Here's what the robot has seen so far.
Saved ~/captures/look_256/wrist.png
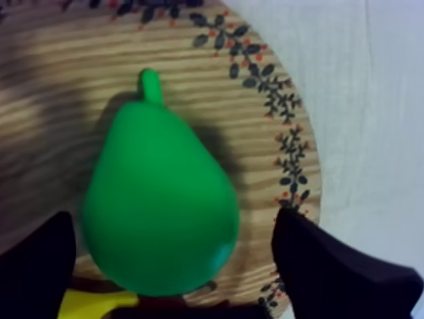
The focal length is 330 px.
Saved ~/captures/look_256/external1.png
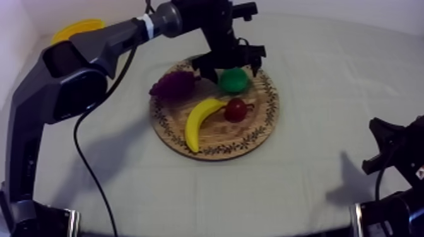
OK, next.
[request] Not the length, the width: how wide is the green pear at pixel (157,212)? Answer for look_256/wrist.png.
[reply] 6.7 cm wide.
